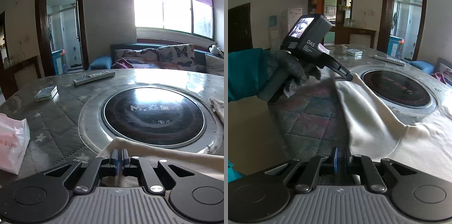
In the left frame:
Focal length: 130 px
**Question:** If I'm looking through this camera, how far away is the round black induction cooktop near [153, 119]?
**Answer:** 24.4 cm

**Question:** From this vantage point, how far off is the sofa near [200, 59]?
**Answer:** 163.0 cm

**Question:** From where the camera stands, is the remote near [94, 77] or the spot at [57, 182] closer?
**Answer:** the spot at [57, 182]

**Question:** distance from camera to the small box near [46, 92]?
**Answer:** 36.5 cm

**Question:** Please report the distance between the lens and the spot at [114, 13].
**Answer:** 151.7 cm

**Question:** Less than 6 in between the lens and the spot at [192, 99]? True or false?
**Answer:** false

